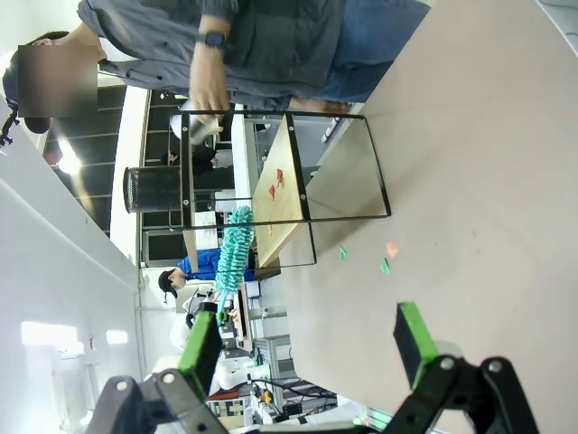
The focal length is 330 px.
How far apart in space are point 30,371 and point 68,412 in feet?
2.205

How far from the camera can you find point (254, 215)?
2.777ft

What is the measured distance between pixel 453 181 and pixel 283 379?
87.64 inches

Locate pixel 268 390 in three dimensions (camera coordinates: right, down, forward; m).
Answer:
(-0.155, 1.230, 2.171)

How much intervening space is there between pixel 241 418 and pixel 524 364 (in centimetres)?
307.3

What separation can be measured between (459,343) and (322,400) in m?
2.236

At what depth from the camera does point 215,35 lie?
48.8 centimetres

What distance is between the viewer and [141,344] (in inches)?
182.23

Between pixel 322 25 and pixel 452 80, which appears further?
pixel 322 25

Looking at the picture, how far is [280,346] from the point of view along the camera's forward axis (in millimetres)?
2568

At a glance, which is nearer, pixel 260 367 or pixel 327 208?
pixel 327 208

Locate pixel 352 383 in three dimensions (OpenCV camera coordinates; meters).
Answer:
(0.150, 0.382, 0.697)

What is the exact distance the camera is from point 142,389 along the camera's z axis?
0.091 metres

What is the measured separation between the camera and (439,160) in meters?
0.411

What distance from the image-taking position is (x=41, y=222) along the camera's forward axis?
2.344 meters

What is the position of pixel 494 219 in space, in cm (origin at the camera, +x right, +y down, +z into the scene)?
(23.6, -0.5, 32.3)

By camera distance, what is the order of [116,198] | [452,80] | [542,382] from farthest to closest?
[116,198] > [452,80] > [542,382]

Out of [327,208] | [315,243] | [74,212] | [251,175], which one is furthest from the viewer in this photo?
[74,212]

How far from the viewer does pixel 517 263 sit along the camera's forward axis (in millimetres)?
290

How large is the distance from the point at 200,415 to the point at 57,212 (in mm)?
3492

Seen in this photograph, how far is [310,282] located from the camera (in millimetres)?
953

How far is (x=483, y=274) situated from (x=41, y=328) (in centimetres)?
303.1

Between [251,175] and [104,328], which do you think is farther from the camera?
[104,328]
